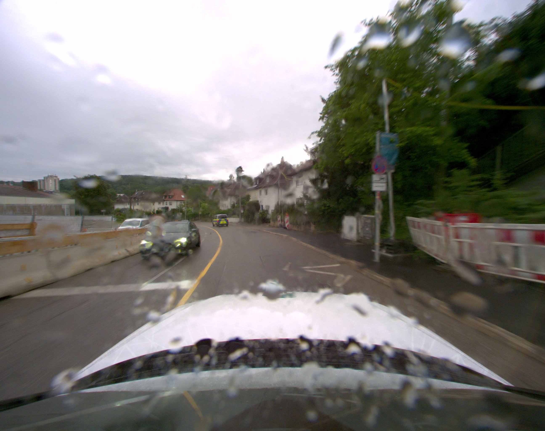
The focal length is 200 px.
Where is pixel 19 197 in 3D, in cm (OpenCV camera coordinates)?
(-3039, -192, 2413)

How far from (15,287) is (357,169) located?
15.6 m

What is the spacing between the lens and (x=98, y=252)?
280 inches

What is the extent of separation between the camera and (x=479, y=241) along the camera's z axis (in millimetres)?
4141

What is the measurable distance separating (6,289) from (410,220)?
34.0ft

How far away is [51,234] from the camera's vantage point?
12519 mm

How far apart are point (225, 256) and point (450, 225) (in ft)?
25.2

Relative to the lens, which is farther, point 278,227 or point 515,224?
point 278,227

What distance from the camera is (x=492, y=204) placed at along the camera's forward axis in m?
4.67

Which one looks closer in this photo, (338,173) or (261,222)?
(338,173)

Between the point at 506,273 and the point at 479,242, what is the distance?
641mm

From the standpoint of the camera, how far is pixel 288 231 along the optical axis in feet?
63.0

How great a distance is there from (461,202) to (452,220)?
0.61m

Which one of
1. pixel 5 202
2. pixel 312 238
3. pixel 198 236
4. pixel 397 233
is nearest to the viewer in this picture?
pixel 397 233

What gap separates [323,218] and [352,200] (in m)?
2.74

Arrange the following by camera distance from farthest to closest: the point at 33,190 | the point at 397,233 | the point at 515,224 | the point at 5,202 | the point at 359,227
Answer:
the point at 33,190
the point at 5,202
the point at 359,227
the point at 397,233
the point at 515,224

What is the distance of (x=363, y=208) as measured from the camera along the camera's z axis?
13.9m

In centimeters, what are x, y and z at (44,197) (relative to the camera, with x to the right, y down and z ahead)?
(-3620, -263, 3186)

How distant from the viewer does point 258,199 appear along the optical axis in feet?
128

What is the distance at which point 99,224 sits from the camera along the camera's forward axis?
54.6 feet

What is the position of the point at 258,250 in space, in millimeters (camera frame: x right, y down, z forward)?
(-877, 1741, 9884)

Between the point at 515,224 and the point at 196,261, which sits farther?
the point at 196,261

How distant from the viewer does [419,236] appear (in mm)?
6149
